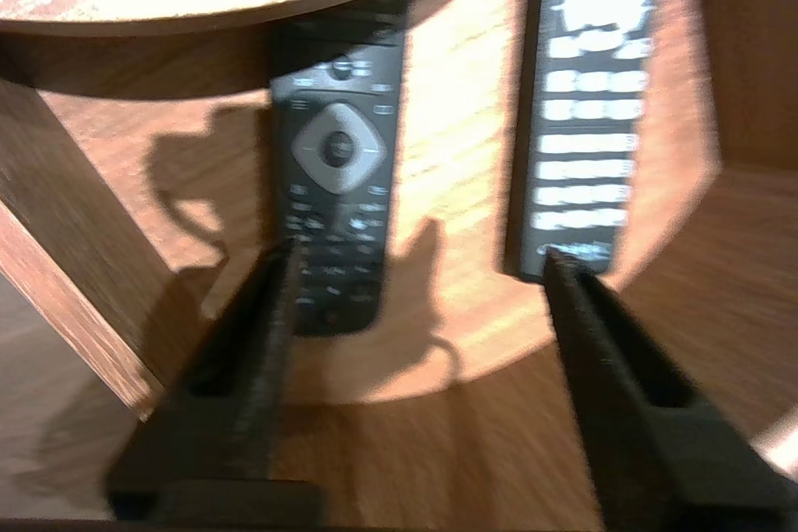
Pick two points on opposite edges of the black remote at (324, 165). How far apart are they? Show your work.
Actual span ≈ 4.4 cm
Endpoints: (275, 162), (393, 170)
Apparent span = √((393 - 275)² + (170 - 162)²) = 118 px
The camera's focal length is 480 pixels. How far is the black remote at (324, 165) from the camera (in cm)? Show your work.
Distance from the camera = focal length × actual span / apparent span = 480 × 4.4 / 118 = 17.9 cm
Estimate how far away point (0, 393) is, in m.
0.75
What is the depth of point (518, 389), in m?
0.23
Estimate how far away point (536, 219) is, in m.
0.20
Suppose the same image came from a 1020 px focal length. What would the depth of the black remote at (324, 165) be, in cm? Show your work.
Distance from the camera = focal length × actual span / apparent span = 1020 × 4.4 / 118 = 38.0 cm
